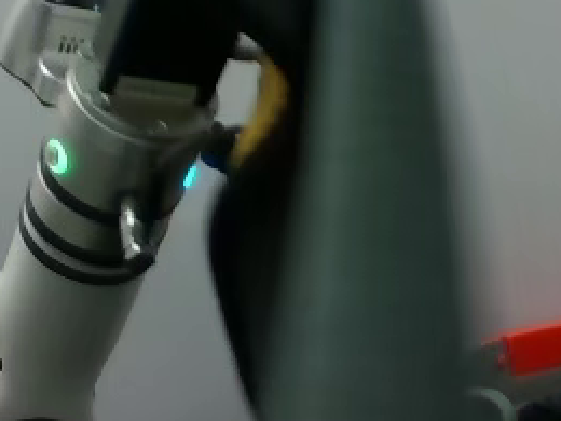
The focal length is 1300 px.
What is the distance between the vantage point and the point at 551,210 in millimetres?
788

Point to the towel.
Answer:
(363,266)

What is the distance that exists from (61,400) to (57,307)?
1.98 inches

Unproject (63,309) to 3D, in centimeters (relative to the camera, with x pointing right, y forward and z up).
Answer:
(-8.4, 51.1, -3.8)

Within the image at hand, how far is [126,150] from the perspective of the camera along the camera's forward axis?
1.494 feet

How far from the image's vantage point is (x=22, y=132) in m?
0.753

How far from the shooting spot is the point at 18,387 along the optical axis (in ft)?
1.757

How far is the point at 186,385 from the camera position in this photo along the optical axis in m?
0.762

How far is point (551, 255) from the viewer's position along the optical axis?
0.791 m

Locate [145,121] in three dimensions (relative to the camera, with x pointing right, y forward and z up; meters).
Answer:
(-0.047, 0.451, 0.031)

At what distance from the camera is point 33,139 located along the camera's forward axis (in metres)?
0.754

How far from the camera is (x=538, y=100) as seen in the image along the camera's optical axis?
779mm

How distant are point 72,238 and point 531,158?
37.4cm
